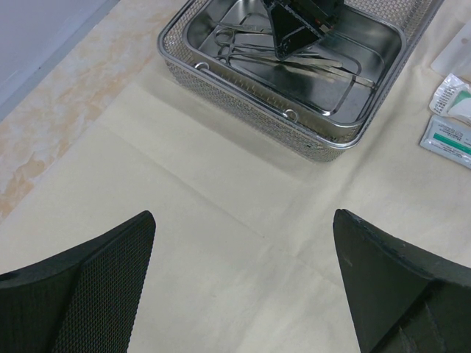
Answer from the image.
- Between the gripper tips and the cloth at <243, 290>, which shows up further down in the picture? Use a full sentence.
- The cloth at <243, 290> is further down in the picture.
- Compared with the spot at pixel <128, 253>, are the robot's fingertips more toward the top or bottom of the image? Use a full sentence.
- The robot's fingertips are nearer the top of the image than the spot at pixel <128, 253>.
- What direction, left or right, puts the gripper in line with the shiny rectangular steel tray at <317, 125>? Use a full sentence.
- The shiny rectangular steel tray at <317, 125> lies to the gripper's right.
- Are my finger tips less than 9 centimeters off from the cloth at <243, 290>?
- No
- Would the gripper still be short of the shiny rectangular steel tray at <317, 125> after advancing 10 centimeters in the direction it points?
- Yes
